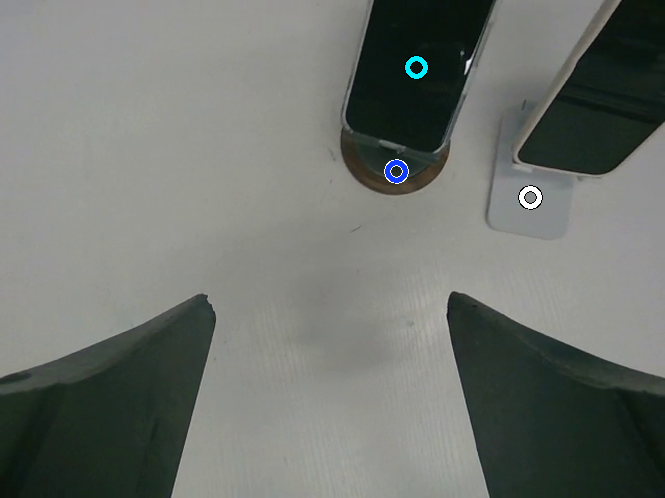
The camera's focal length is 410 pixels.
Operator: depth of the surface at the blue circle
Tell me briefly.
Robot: About 33.8 centimeters from the camera.
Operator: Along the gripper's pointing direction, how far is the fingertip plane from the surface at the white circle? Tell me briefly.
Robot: Looks like 17.0 centimeters.
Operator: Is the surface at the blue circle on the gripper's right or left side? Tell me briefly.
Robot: For the surface at the blue circle, it's right.
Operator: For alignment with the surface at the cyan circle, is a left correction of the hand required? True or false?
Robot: False
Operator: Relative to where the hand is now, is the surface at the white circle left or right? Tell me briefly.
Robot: Right, I think.
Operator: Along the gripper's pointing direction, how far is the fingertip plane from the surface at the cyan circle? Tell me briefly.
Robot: That'd be 16.9 centimeters.
